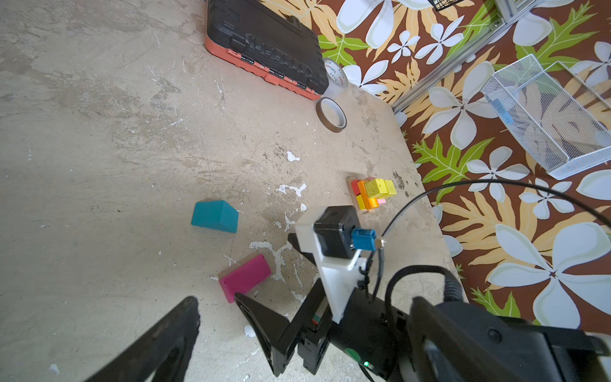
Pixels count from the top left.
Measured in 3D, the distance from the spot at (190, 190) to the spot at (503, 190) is 32 in.
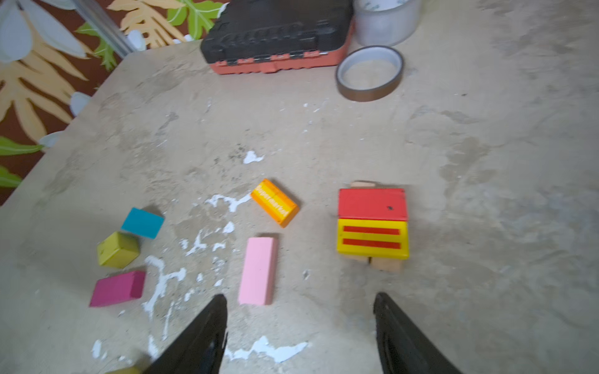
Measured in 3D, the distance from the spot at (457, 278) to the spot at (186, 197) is 13 in.
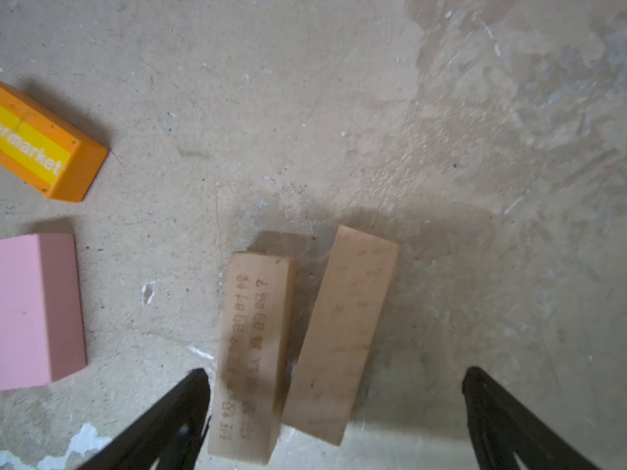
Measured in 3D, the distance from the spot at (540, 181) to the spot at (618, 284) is 2 in.
